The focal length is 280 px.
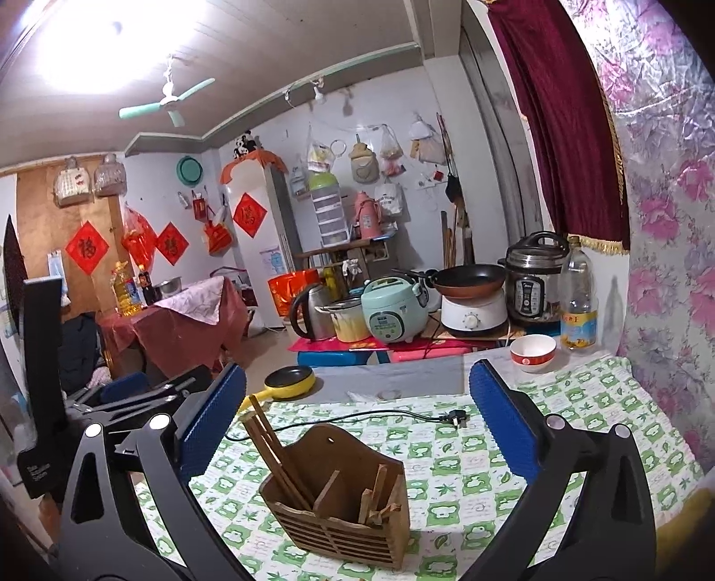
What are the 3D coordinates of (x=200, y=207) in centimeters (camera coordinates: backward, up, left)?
(-263.6, 88.4, 176.3)

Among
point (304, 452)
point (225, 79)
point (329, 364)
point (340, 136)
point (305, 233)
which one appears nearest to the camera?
point (304, 452)

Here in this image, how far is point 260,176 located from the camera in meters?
2.274

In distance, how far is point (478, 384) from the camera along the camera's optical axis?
0.344ft

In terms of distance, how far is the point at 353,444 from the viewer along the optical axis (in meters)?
0.236

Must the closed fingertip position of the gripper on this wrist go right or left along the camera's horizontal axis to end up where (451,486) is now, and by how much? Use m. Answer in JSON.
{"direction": "right", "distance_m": 0.136}

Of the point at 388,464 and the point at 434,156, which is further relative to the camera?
the point at 434,156

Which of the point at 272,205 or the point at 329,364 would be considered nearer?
the point at 329,364

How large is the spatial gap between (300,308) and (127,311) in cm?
115.6

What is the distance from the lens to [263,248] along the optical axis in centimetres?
249.9

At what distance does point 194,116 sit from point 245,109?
1.643 ft

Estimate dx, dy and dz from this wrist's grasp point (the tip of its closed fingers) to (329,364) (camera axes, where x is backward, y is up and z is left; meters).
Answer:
(-0.889, -0.265, 0.112)

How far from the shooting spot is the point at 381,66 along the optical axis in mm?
1810

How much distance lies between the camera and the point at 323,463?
253 mm

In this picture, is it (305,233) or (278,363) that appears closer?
(278,363)

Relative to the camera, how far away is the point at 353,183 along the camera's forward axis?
7.832 feet

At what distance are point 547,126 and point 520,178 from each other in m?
1.316

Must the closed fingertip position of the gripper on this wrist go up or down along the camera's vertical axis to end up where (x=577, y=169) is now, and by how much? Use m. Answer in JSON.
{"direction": "up", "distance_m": 0.390}

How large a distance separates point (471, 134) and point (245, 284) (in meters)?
2.706

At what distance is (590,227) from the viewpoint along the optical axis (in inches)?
23.29

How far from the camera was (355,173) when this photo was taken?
2313mm

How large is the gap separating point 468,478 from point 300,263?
2.474 m

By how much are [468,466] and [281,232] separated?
2.417 metres

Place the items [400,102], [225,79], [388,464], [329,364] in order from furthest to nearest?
[400,102] → [225,79] → [329,364] → [388,464]

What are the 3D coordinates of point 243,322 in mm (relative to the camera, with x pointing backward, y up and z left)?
(-2028, -284, 901)

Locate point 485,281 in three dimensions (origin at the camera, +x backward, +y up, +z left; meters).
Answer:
(-0.830, 0.015, -0.415)

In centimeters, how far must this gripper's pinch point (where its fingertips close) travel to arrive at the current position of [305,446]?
19.6
